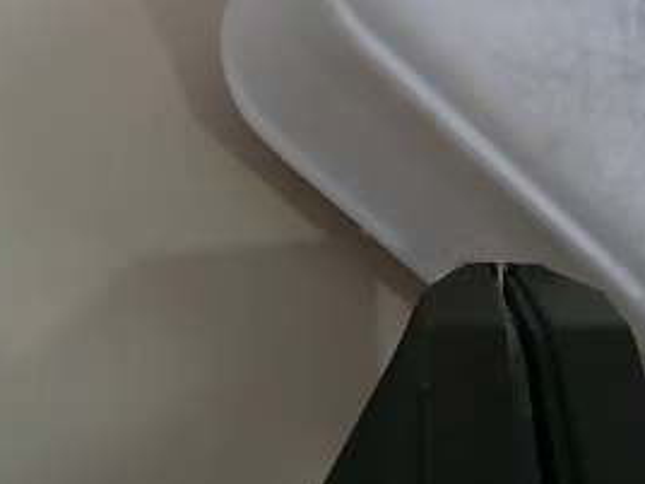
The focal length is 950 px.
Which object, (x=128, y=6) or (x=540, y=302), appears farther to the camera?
(x=128, y=6)

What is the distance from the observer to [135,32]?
11.6 cm

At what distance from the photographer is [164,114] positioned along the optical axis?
11.4 cm

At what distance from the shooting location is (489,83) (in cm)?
9.9

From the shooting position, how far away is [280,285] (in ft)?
0.37

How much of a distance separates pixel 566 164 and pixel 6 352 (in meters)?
0.06

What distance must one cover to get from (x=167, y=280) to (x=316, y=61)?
29 millimetres

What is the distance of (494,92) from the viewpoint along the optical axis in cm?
9.9

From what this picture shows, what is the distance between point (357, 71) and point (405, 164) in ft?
0.04

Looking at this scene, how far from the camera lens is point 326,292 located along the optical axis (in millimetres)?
116

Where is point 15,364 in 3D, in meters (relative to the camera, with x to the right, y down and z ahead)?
(-0.030, 0.012, 0.098)

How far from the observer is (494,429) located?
0.216 ft

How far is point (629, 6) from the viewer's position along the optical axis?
115 millimetres

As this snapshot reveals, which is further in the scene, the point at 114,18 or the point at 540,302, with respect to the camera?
the point at 114,18

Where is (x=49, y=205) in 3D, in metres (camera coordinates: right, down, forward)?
(-0.029, -0.004, 0.105)

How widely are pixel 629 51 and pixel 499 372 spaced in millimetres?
58

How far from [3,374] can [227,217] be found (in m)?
0.03

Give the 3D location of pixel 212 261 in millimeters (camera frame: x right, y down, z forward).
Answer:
(-12, 2, 111)

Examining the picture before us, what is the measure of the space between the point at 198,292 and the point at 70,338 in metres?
0.01

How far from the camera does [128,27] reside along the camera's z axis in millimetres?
116
